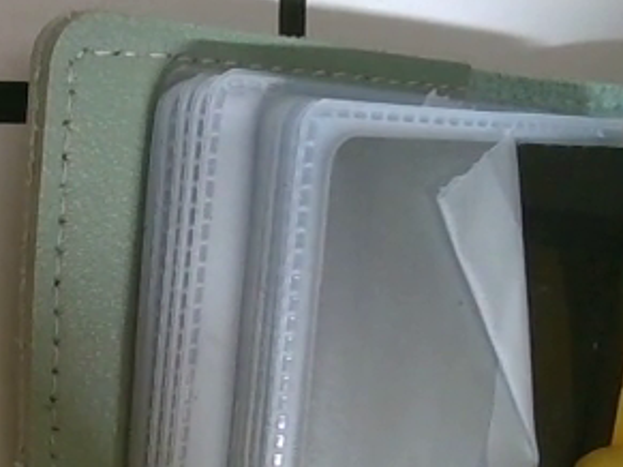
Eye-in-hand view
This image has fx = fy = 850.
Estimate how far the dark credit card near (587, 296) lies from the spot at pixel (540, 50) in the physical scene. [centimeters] My estimate is 4.0 cm.
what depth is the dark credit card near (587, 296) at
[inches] Its depth is about 4.3 in.
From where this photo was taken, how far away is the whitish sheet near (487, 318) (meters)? The whitish sheet near (487, 318) sits about 0.100 m away.
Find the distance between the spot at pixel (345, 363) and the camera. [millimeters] I'd say 88 mm.
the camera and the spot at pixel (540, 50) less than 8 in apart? yes
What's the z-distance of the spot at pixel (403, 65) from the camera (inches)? 4.3 in from the camera.
